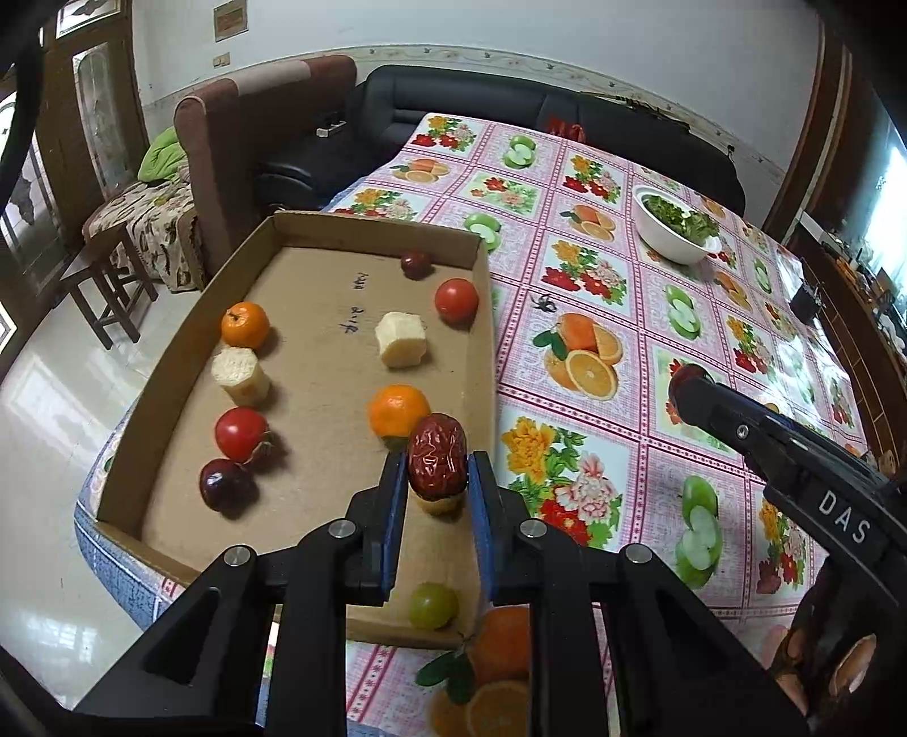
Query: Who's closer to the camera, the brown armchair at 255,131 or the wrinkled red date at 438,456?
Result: The wrinkled red date
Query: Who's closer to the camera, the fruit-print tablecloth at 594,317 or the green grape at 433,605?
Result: The green grape
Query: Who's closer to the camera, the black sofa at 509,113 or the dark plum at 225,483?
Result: The dark plum
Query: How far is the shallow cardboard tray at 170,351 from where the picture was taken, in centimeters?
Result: 18.2 centimeters
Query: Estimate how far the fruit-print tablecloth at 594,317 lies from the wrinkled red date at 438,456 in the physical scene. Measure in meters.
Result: 0.244 meters
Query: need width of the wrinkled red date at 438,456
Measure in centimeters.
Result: 2.0 centimeters
